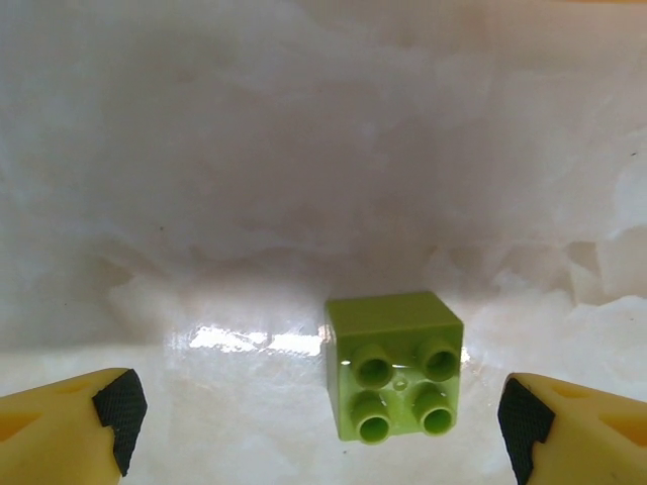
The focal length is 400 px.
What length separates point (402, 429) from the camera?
10.1cm

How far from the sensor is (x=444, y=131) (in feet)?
0.331

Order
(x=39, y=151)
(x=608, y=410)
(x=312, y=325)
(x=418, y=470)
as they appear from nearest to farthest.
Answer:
(x=608, y=410) → (x=39, y=151) → (x=312, y=325) → (x=418, y=470)

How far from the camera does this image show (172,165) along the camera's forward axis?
96 millimetres

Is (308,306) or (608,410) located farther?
(308,306)

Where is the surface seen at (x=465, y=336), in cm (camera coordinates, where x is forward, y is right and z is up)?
(12.0, 4.5, -2.8)

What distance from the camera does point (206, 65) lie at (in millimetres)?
90

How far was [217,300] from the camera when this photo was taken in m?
0.107

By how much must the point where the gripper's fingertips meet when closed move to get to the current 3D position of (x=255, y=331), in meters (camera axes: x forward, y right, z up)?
(0.017, -0.018, 0.010)

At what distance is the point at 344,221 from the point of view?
10.5cm

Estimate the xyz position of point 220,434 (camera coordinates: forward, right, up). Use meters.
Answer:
(0.119, -0.029, -0.057)

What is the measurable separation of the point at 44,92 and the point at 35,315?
5.6 cm

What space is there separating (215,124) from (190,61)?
0.048 ft

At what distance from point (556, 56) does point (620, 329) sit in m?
0.088

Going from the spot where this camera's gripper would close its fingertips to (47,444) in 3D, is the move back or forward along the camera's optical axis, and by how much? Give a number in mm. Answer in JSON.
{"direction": "back", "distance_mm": 30}

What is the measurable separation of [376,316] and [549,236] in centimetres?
5.7

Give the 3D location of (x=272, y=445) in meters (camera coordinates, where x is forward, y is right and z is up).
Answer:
(0.123, -0.014, -0.062)

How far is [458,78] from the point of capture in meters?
0.098

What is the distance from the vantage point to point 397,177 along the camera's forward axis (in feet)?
0.338

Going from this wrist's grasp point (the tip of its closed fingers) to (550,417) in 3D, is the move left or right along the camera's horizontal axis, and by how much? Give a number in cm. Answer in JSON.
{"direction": "right", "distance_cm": 4.4}

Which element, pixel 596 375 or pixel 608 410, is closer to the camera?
pixel 608 410

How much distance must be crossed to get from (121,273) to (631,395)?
0.548ft

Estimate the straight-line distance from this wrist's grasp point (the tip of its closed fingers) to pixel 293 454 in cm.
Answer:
4.5

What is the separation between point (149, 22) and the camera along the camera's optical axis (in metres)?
0.086

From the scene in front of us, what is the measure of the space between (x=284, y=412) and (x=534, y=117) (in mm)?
108

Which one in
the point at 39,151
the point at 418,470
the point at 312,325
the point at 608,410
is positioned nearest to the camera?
the point at 608,410

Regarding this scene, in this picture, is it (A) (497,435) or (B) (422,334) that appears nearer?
(B) (422,334)
